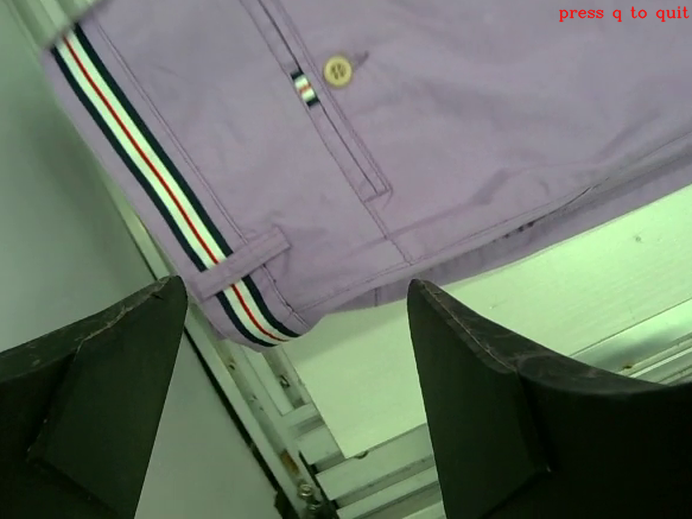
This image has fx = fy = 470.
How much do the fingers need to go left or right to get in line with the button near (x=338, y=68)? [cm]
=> right 1.7
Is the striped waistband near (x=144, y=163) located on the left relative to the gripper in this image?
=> Yes.
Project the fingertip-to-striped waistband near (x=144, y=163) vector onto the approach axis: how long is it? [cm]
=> 8.3
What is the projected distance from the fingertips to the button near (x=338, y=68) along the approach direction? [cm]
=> 12.1
